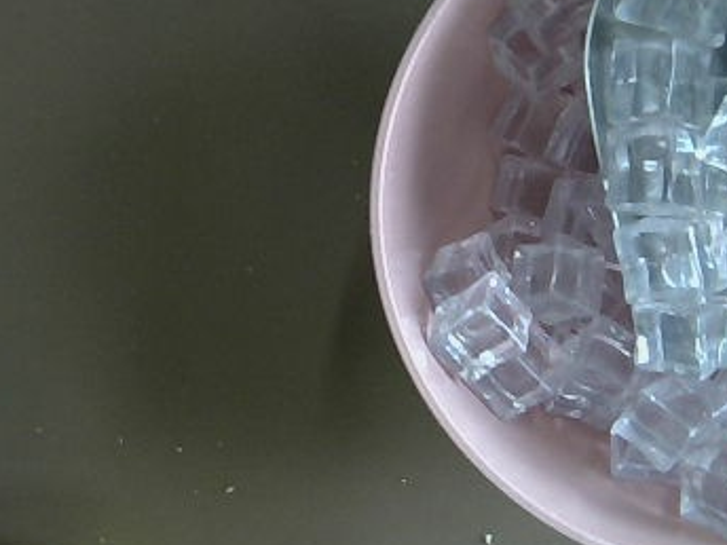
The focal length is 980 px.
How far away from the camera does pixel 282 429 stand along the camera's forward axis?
14.62 inches

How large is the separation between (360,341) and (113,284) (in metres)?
0.097

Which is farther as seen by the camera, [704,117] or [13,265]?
[13,265]

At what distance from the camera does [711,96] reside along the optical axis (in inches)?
10.63

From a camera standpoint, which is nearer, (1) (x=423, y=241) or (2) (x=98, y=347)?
(1) (x=423, y=241)

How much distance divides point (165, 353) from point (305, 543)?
0.090 m

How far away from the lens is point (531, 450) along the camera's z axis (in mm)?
302

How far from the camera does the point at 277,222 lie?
36.6 centimetres

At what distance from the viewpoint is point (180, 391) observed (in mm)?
372

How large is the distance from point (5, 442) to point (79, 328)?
0.054 metres

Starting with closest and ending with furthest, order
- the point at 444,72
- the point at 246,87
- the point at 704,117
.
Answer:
the point at 704,117 < the point at 444,72 < the point at 246,87

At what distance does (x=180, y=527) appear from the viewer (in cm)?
37.5

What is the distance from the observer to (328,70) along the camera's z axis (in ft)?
1.184

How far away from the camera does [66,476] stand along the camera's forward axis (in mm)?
376

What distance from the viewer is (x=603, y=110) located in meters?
0.276

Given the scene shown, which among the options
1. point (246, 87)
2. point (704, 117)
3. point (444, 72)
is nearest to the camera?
point (704, 117)

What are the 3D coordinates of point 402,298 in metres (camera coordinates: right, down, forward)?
(0.011, 0.007, 0.279)

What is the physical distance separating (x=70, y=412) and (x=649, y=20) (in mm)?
251

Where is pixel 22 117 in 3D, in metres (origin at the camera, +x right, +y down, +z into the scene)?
(-0.131, -0.060, 0.367)

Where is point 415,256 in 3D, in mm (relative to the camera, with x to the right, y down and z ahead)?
(16, -5, 299)

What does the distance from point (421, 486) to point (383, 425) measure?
2.7 centimetres

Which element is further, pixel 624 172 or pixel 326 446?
pixel 326 446

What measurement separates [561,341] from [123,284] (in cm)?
16.5
